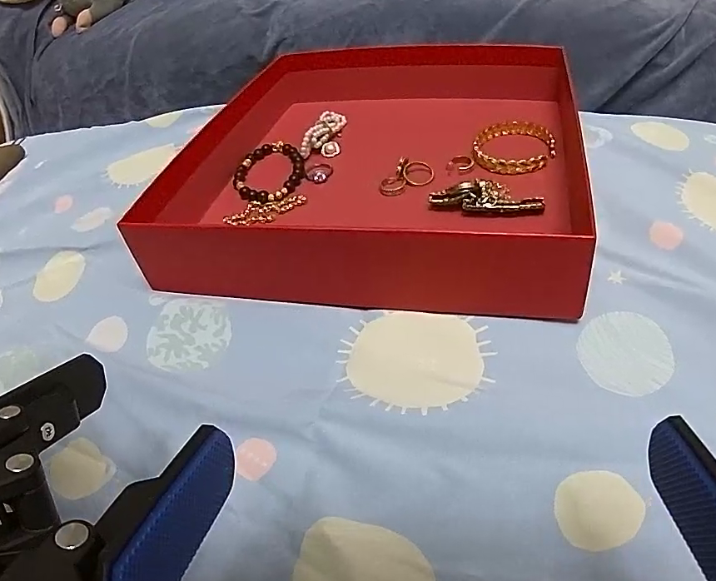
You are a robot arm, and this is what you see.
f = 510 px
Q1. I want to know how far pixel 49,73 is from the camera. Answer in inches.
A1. 38.1 inches

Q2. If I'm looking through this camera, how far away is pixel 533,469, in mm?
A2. 178 millimetres

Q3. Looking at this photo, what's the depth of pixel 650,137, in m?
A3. 0.329 metres

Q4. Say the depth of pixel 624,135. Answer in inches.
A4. 13.0 inches

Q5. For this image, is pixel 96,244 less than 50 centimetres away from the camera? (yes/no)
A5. yes

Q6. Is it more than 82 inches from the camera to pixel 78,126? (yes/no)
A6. no

